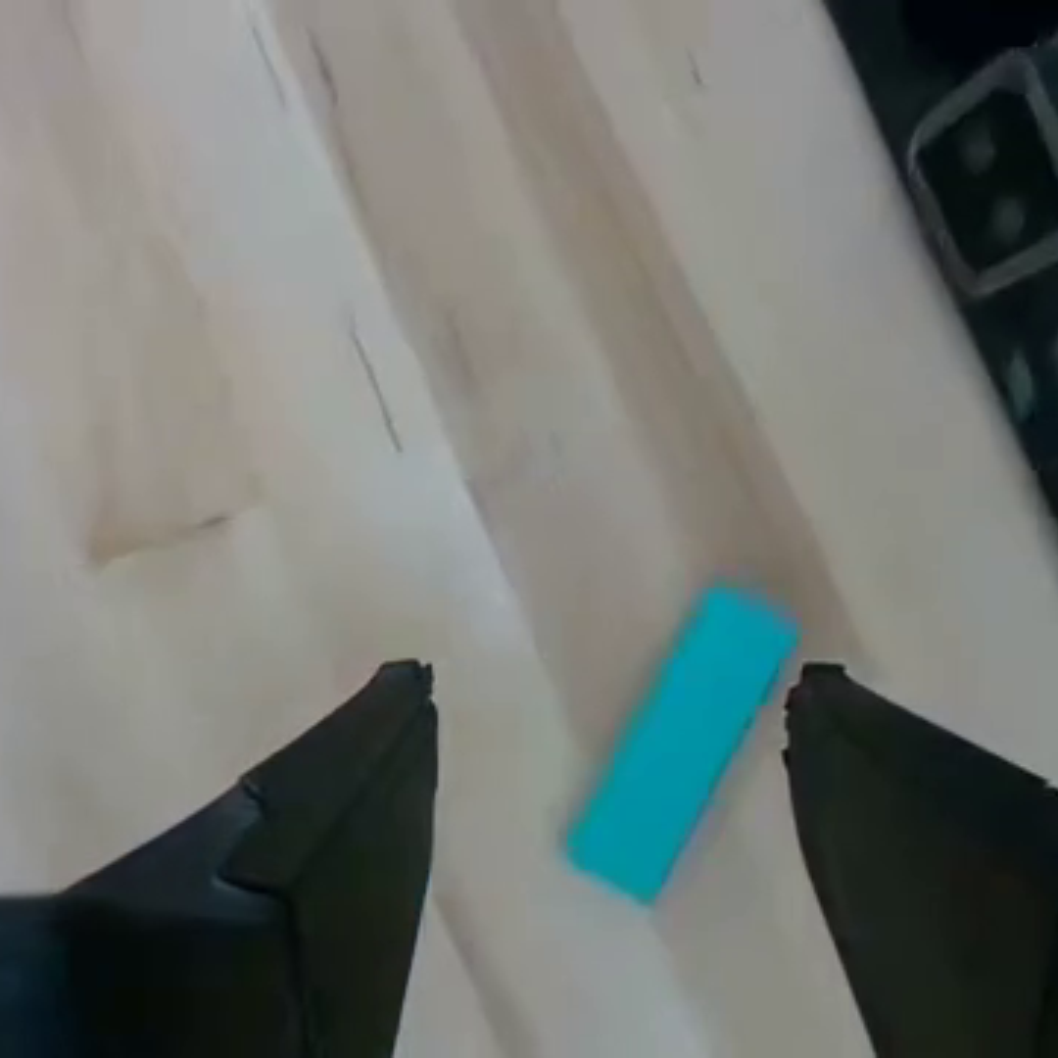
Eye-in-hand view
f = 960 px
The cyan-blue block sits 236 mm from the camera.
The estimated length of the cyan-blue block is 78 mm.
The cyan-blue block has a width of 26 mm.
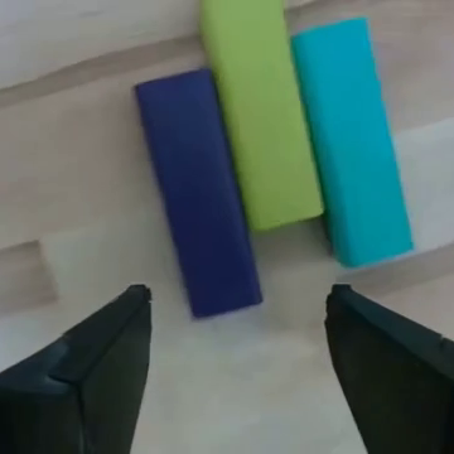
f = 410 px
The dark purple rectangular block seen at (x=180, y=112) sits 123 mm from the camera.
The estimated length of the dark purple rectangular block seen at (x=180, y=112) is 74 mm.
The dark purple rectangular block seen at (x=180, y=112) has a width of 23 mm.
